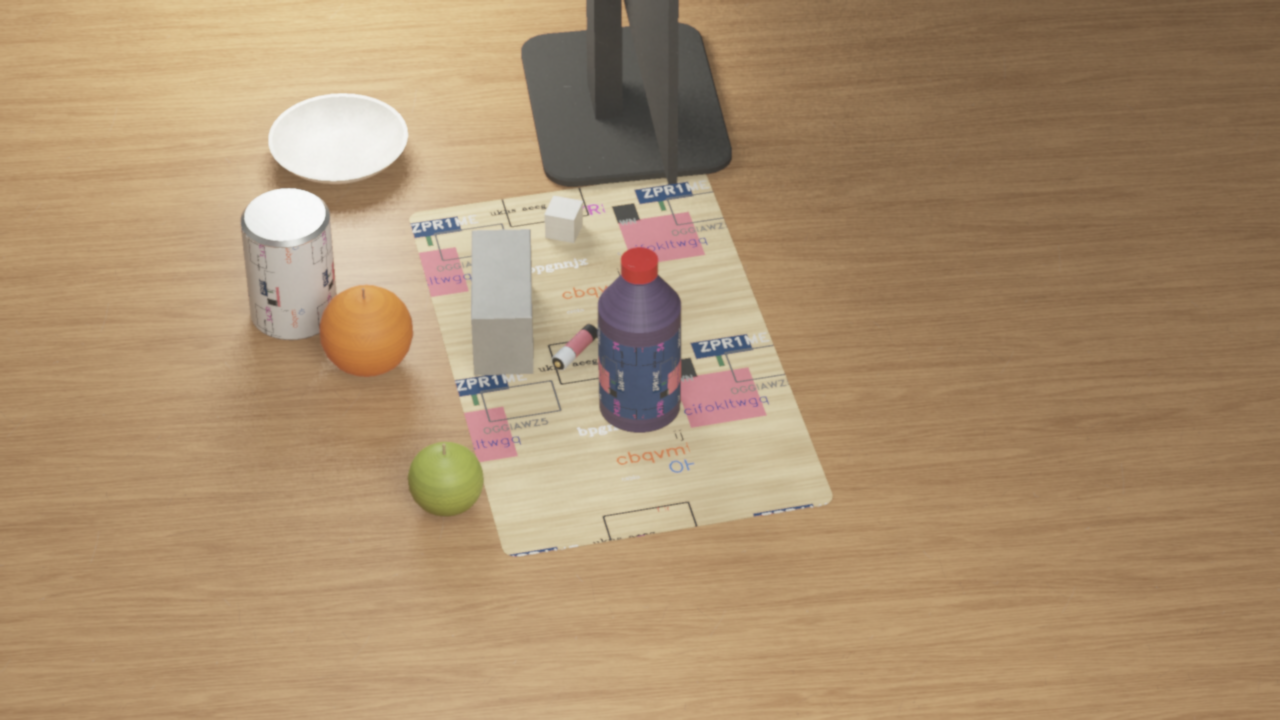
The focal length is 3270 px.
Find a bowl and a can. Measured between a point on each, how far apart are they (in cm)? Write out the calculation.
Bowl: at (338, 138), depth ~ 294.7 cm
Can: at (288, 262), depth ~ 268.9 cm
Gap across the image ~ 12.1 cm
Depth gap = 294.7 - 268.9 = 25.8 cm
Straight-line distance = sqrt(gap across the image**2 + depth gap**2) = sqrt(12.1**2 + 25.8**2) = 28.5 cm
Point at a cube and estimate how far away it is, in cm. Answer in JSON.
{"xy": [563, 219], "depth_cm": 282.9}
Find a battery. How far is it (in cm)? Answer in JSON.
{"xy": [574, 347], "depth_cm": 272.4}
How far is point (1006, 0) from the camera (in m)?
3.107
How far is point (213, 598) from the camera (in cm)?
253.2
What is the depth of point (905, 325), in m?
2.765
